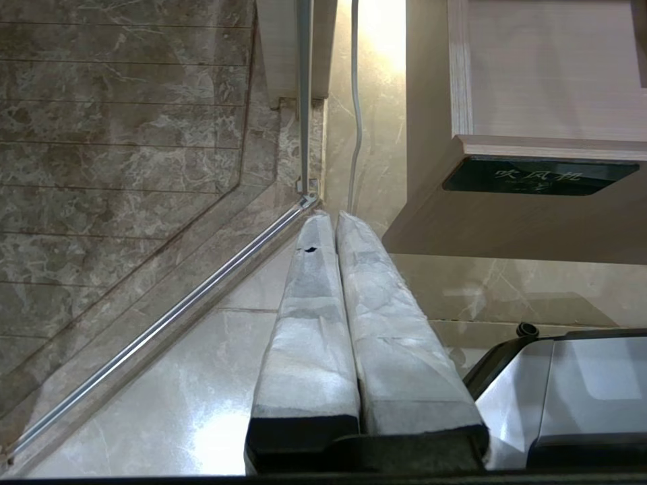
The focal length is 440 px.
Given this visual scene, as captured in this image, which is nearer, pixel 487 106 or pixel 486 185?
pixel 486 185

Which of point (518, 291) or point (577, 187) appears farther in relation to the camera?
point (518, 291)

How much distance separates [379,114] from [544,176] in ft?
1.699

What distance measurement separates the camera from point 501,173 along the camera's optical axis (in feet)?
0.835

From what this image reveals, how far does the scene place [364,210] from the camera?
700 mm

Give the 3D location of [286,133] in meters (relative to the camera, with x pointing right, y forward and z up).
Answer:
(-0.063, 0.704, 0.175)

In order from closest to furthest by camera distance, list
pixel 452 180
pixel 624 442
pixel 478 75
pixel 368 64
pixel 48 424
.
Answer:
pixel 452 180, pixel 624 442, pixel 478 75, pixel 48 424, pixel 368 64

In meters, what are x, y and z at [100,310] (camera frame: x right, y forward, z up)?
(-0.326, 0.614, -0.100)

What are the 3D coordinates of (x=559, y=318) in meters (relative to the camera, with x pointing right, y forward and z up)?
(0.350, 0.675, -0.114)

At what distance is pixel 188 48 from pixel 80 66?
18.8cm

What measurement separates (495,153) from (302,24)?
0.322 metres

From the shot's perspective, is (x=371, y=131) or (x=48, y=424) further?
(x=371, y=131)

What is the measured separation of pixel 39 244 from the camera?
2.072 feet

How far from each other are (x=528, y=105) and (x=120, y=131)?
59.1cm

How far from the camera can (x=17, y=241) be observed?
0.630 meters

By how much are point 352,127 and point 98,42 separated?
46.8 cm

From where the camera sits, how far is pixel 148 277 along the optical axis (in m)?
0.634

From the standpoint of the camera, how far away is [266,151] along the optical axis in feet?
2.309

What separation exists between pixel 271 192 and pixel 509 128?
34.4cm

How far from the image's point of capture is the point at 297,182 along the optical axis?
2.205 ft

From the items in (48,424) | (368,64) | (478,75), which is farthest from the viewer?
(368,64)

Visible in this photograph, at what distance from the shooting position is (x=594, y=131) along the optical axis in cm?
45.6

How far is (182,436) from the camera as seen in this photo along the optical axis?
589 millimetres
